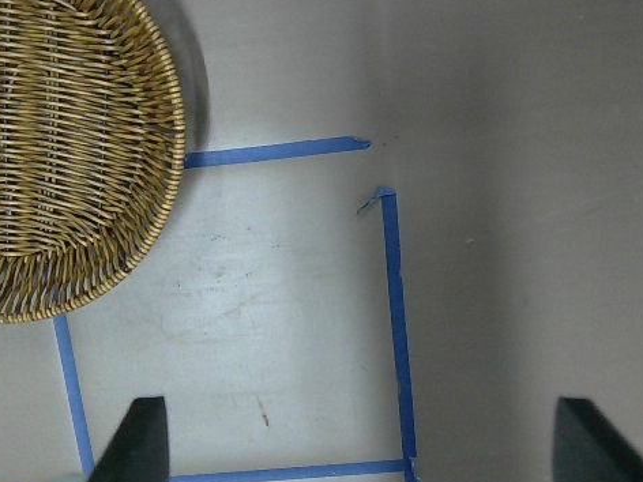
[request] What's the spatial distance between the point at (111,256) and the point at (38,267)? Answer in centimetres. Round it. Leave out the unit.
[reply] 6
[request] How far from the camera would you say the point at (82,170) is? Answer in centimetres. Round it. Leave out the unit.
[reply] 41
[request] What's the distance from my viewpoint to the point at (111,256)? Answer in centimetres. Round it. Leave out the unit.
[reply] 41
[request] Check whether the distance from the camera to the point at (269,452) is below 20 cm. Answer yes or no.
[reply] No
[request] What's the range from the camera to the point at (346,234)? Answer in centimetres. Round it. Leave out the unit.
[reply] 43
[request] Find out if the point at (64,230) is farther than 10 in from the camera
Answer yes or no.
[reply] Yes
